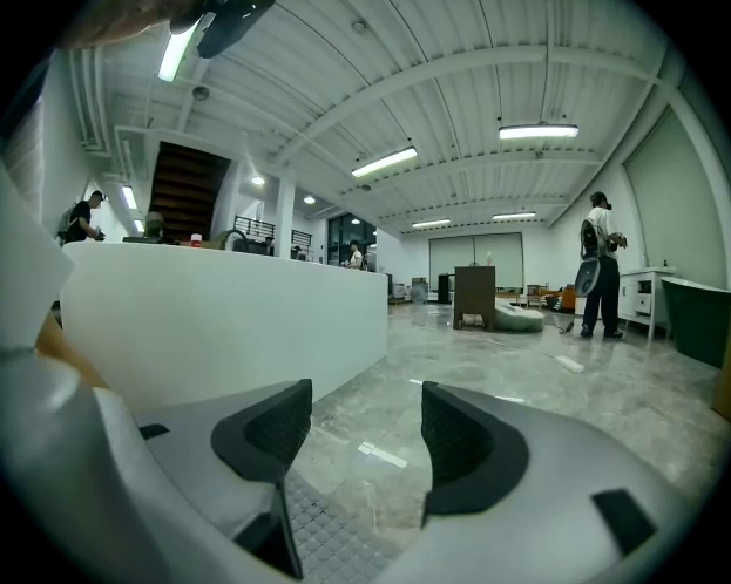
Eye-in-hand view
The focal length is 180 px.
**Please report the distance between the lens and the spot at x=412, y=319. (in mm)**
2941

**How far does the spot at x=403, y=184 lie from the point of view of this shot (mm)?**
3412

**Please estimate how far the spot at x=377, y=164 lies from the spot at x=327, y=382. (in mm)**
3150

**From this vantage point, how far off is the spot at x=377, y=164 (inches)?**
101.7

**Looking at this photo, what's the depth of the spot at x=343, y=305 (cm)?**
80.2

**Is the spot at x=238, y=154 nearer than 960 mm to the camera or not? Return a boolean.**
False

